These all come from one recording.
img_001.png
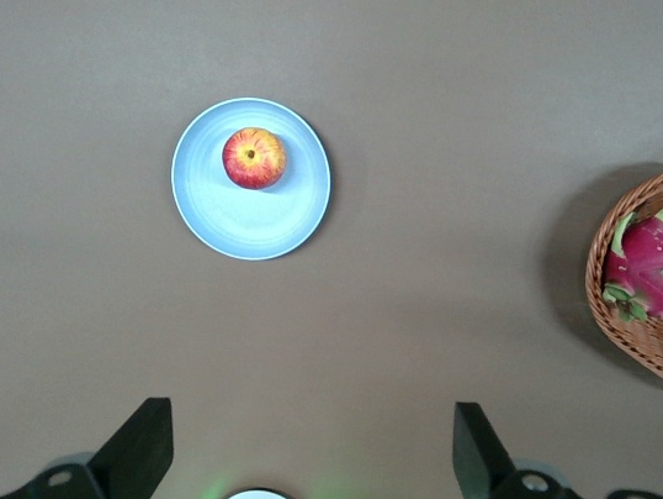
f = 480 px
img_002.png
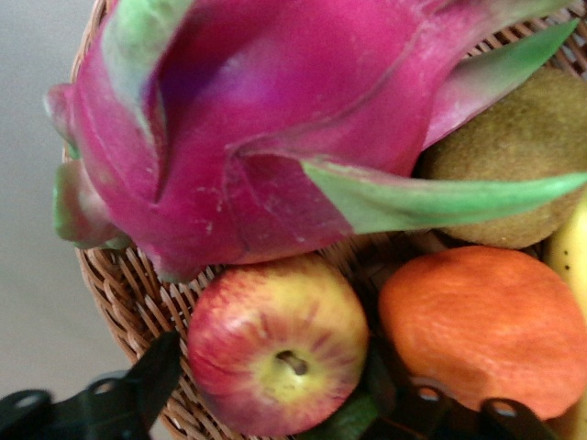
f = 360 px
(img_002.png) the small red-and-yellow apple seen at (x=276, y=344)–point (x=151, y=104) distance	0.082 meters
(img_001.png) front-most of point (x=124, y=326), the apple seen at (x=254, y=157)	the apple seen at (x=254, y=157)
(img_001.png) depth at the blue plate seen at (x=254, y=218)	0.612 meters
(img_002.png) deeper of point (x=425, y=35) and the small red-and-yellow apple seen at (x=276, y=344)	the small red-and-yellow apple seen at (x=276, y=344)
